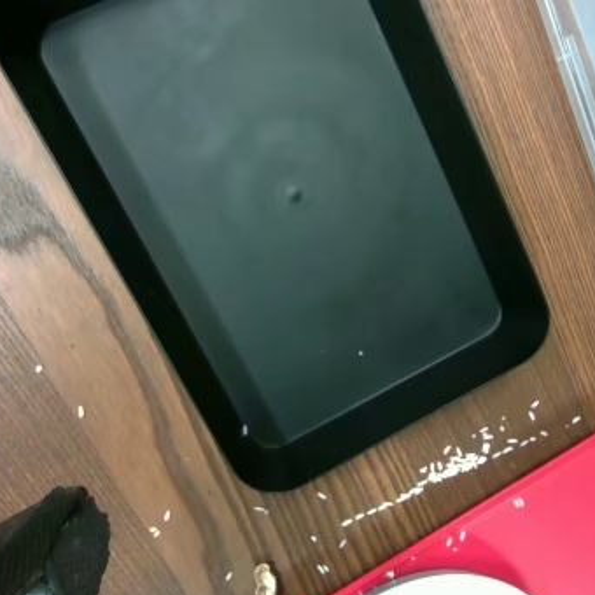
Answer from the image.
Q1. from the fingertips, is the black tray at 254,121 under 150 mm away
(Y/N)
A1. N.

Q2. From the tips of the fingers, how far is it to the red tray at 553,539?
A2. Around 32.5 cm.

